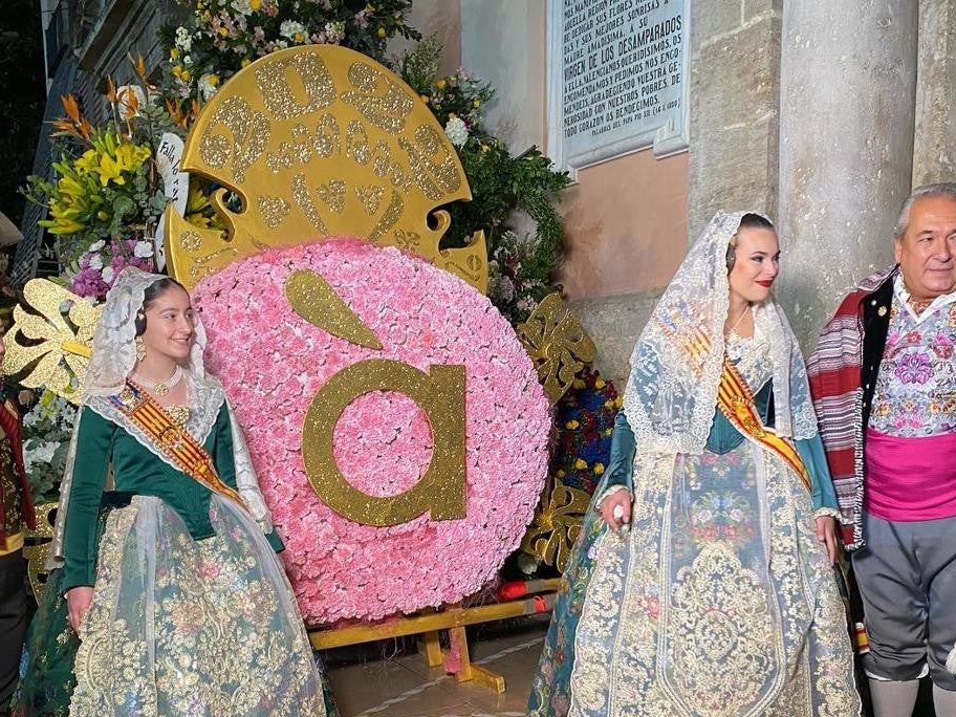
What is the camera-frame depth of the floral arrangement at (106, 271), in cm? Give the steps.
Edge pixels: (70, 290), (153, 242)
Real span across the view ≈ 37.3 cm
Span in the image = √((153 - 70)² + (290 - 242)²) = 96 px
Focal length ≈ 910 px
Depth = focal length · real span / span in the image = 910 · 37.3 / 96 = 353.6 cm
